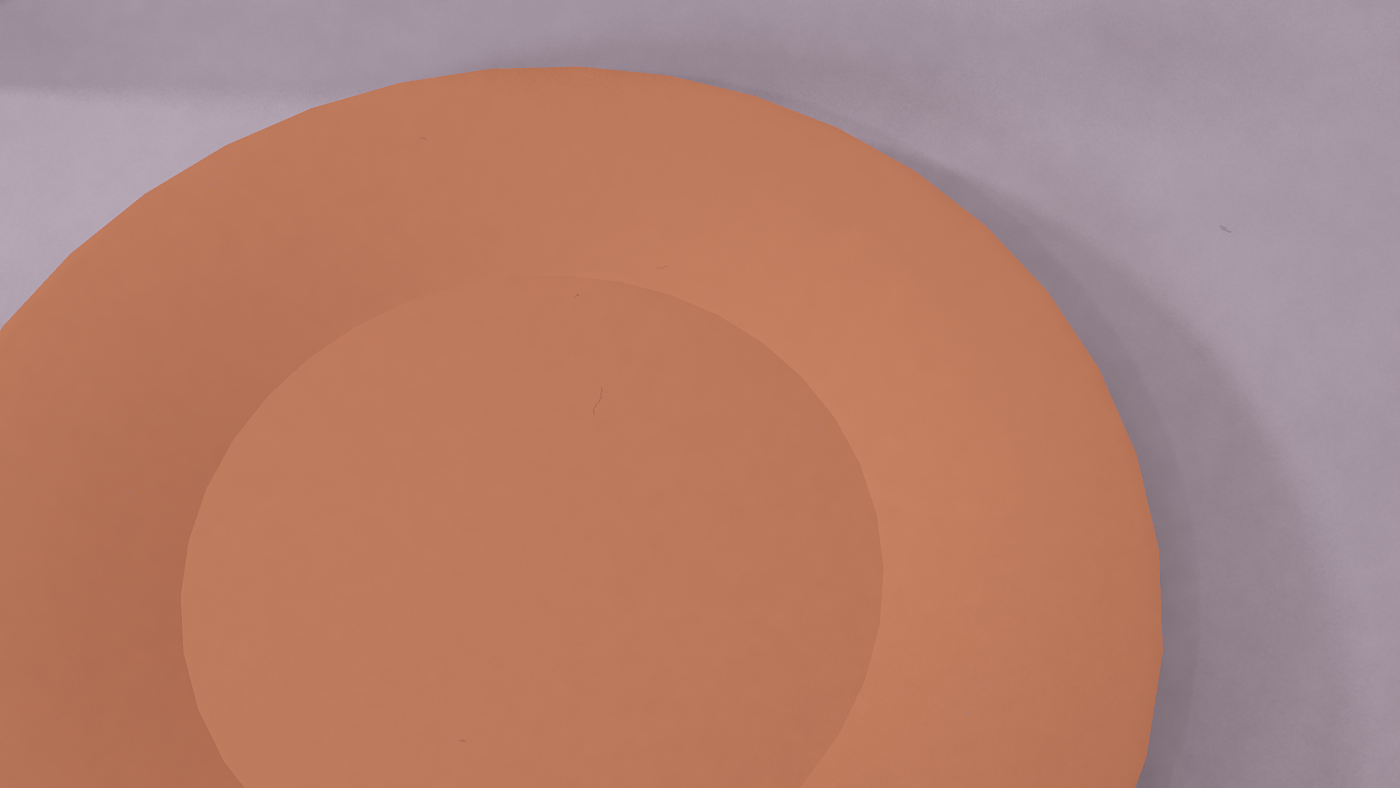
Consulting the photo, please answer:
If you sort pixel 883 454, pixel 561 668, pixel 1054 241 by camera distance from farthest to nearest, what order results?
pixel 1054 241 > pixel 883 454 > pixel 561 668

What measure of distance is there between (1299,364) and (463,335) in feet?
0.62

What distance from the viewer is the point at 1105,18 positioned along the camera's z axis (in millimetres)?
401

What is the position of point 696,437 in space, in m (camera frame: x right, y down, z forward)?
(-0.001, 0.009, 0.326)

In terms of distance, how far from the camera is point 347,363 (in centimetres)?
33.5

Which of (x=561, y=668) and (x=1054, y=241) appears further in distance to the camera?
(x=1054, y=241)

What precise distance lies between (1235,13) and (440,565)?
25.5 cm

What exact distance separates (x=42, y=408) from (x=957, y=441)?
0.625ft

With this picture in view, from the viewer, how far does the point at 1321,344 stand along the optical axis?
346mm

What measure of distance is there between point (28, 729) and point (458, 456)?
97mm

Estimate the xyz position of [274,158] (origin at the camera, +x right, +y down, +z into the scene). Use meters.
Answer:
(-0.098, -0.054, 0.350)

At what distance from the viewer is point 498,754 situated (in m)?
0.29

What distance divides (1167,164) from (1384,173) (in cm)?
5.3

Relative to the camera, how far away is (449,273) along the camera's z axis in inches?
13.67

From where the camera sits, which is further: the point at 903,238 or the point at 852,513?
the point at 903,238

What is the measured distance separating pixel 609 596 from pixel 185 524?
0.292 ft

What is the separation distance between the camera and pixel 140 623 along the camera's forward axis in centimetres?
29.9

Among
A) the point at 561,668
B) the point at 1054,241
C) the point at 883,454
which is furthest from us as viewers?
the point at 1054,241

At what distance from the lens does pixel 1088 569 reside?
0.30 metres

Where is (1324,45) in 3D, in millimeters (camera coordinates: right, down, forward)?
(163, -91, 397)

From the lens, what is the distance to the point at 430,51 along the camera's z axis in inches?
15.41

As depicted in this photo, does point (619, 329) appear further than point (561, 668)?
Yes

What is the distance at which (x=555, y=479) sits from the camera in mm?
320
